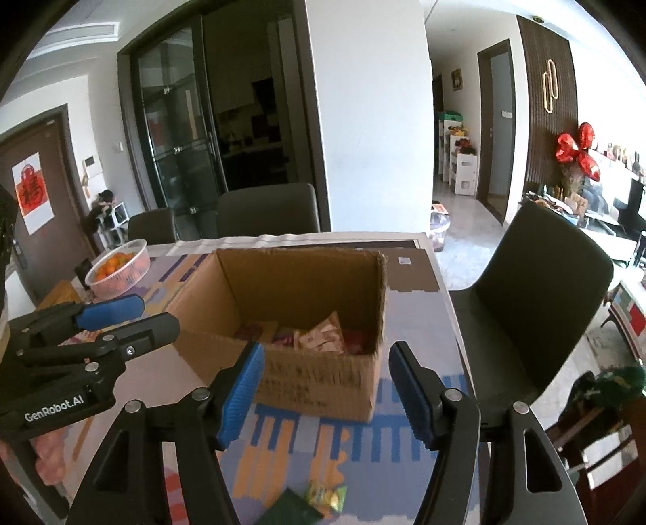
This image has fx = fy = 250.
Question: Say the depth of the point at [292, 335]. (in centimetres)
Answer: Roughly 37.8 centimetres from the viewpoint.

Question: Hey, which is nearer the camera, the point at [298, 289] or the point at [258, 234]?
Answer: The point at [298, 289] sits closer.

Question: Quick one: the point at [470, 192] nearer the lens than the point at [362, 157]?
Answer: no

Question: Tell me: the point at [419, 263] or the point at [255, 305], which is nearer the camera?
Answer: The point at [255, 305] is in front.

Question: So how far is the point at [258, 234] from the point at [470, 192]? (in centimetres)
Answer: Straight line: 326.7 centimetres.

